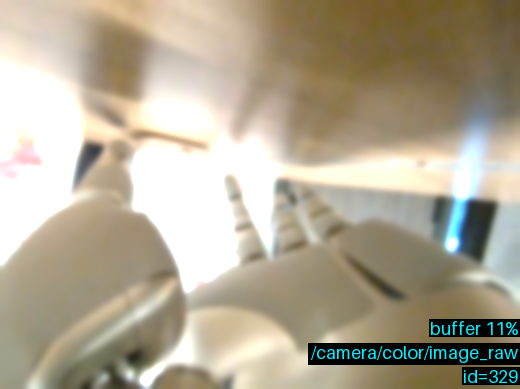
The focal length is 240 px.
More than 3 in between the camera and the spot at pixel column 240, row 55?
no
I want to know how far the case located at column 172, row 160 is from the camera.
Its depth is about 5.5 in.
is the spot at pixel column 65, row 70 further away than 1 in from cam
yes
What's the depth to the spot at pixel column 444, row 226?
Estimated at 51.8 in.
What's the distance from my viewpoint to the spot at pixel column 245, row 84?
Approximately 2.1 in.
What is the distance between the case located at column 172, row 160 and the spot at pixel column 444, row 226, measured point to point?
It's about 59.1 in.
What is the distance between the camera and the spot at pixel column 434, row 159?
I'd say 4.4 in.
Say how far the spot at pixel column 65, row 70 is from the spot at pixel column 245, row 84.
It comes to 1.9 in.
